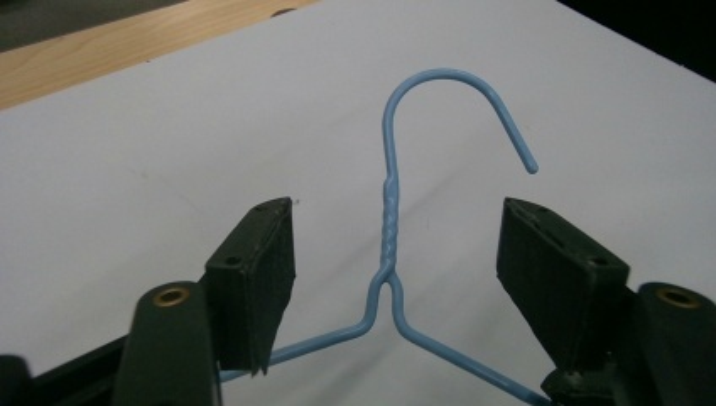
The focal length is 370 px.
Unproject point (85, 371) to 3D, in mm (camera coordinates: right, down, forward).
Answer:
(-46, 28, 61)

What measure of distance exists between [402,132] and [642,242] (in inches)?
6.55

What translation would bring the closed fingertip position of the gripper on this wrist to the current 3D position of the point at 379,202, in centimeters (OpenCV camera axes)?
(0.3, -0.8, 10.7)

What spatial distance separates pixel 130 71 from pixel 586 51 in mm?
390

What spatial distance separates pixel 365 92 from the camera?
275mm

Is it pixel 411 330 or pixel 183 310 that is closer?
pixel 183 310

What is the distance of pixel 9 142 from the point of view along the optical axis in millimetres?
213

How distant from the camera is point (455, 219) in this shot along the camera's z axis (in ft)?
0.723

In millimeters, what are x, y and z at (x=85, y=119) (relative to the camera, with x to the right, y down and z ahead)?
(-172, -53, 229)

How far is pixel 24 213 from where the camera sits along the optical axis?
0.189 m

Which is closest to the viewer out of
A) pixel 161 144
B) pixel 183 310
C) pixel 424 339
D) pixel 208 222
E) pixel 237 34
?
pixel 183 310

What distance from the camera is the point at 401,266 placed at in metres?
0.199

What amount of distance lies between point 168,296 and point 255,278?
0.051ft

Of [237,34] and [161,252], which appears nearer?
[161,252]

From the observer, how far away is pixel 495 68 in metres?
0.312

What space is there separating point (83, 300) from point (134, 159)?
8.5cm

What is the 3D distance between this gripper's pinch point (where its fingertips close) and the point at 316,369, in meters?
0.090

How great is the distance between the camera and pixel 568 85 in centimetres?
31.1

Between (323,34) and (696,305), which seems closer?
(696,305)

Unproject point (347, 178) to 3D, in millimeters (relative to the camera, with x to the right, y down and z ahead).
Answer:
(-7, -15, 228)

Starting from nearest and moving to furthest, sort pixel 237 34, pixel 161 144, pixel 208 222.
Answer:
pixel 208 222 → pixel 161 144 → pixel 237 34

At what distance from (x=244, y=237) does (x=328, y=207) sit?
0.136 metres

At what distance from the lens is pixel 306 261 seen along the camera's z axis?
0.636 ft

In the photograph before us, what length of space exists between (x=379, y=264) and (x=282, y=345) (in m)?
0.063

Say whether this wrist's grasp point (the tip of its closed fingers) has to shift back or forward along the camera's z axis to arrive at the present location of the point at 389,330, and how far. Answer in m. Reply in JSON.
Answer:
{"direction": "forward", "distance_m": 0.065}

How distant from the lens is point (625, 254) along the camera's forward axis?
220mm

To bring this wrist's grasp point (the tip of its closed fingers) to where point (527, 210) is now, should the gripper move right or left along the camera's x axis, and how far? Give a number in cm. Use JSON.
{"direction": "right", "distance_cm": 3.4}
